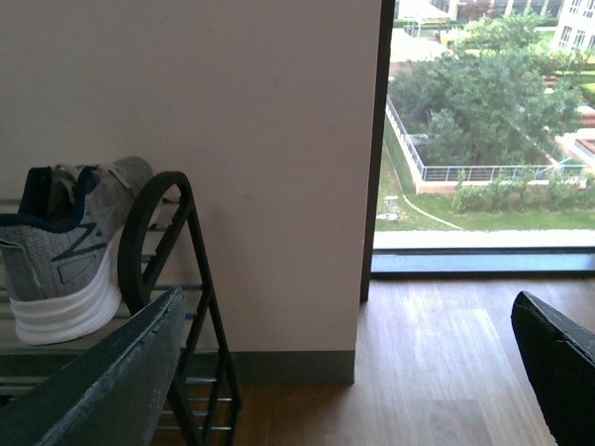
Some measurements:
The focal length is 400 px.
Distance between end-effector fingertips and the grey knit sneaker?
approximately 328 mm
